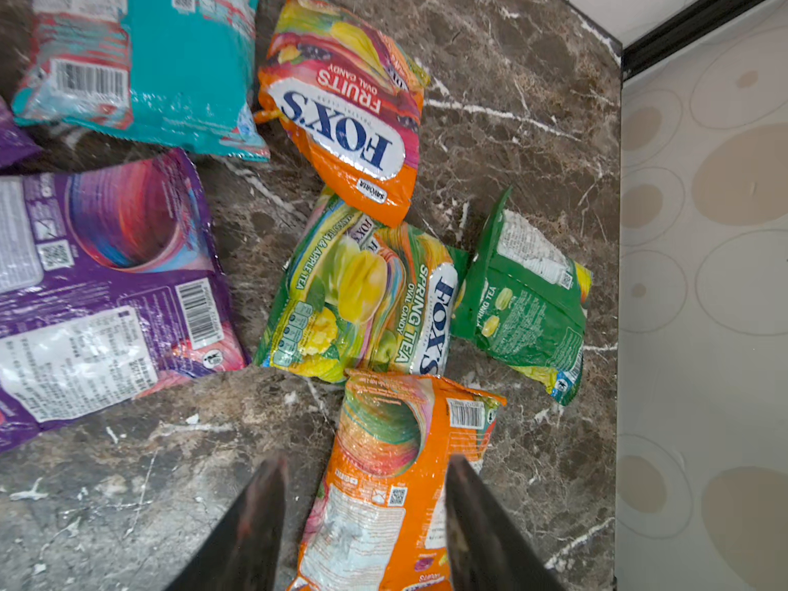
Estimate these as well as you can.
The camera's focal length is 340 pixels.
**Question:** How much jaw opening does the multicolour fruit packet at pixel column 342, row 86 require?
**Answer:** Best guess: 11 cm.

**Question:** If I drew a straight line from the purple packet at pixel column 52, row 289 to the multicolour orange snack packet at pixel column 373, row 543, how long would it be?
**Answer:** Around 22 cm.

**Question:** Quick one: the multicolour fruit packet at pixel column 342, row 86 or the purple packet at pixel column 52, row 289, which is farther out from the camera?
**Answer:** The multicolour fruit packet, I'd say.

